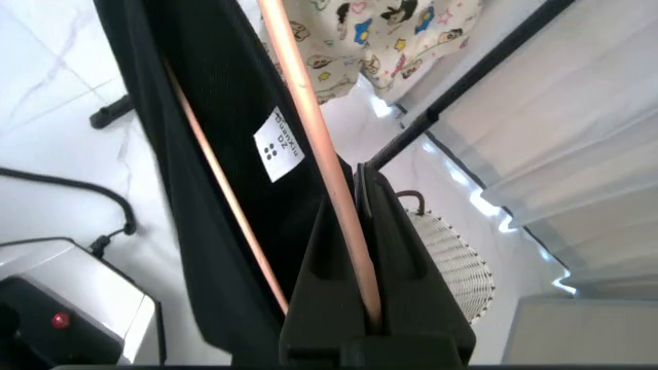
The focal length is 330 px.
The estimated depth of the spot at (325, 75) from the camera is 24 inches.
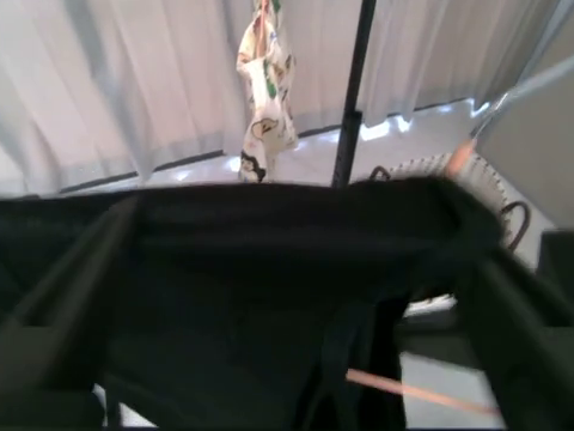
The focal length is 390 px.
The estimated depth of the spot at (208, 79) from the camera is 58 inches.
